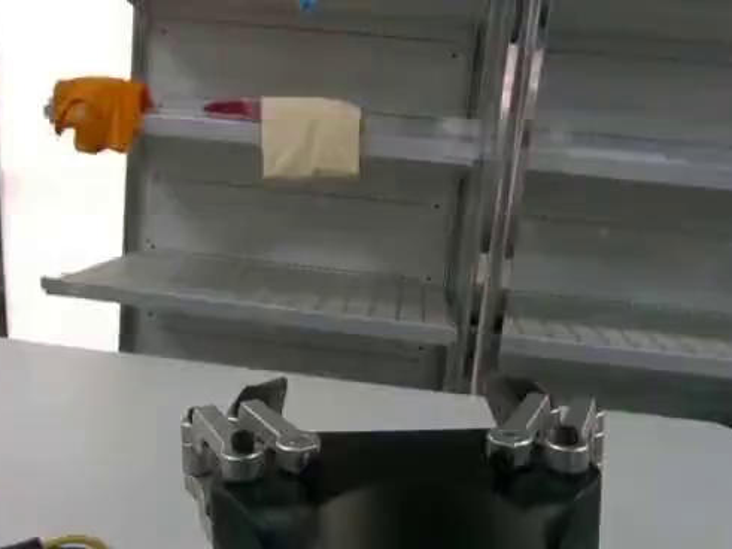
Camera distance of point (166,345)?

The depth is 1.45 metres.

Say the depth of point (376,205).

I'd estimate 1.34 metres.

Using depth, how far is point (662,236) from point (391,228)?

That's roughly 0.71 metres.

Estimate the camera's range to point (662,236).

Its depth is about 1.27 metres.

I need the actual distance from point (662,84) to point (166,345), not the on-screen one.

About 1.51 metres.

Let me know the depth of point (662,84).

Maybe 1.21 metres.

